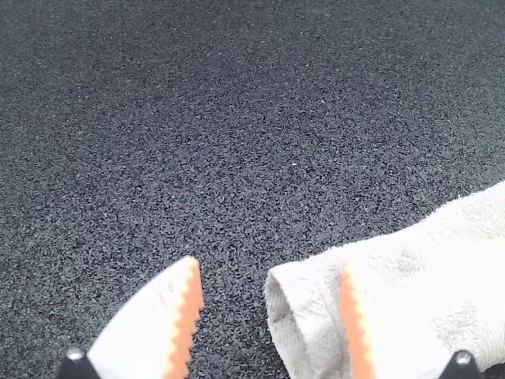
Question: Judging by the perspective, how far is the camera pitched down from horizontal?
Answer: roughly 56 degrees

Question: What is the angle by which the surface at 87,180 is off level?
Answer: roughly 0 degrees

